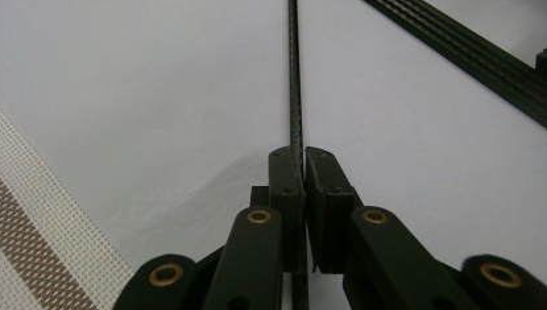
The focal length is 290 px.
The distance from the camera to the spot at [526, 112] comes out to 130 mm.
The camera sees the spot at [74, 236] at a depth of 100 mm.
The spot at [149, 288] lies at a distance from the spot at [505, 232] of about 125 mm.
Of the spot at [505, 232] and the spot at [149, 288], the one sitting further away is the spot at [505, 232].
The straight-line distance between the spot at [356, 17] and the spot at [27, 69] is 158 mm.
The z-distance from the camera to the spot at [356, 17] is 148 mm.
distance from the spot at [526, 112] to the spot at [315, 95] is roughly 97 mm
